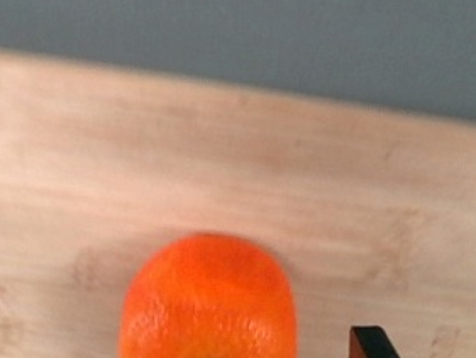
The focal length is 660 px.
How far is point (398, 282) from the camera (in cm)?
27.1
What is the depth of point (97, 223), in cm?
26.8
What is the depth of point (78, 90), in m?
0.25
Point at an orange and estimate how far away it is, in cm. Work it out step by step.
Pixel: (209, 326)
Edges: (119, 334), (297, 334)
Size in the image = 297 - 119 = 178 px
Actual size ≈ 6.4 cm
Depth = focal length × actual size / size in the image = 660 × 6.4 / 178 = 23.7 cm
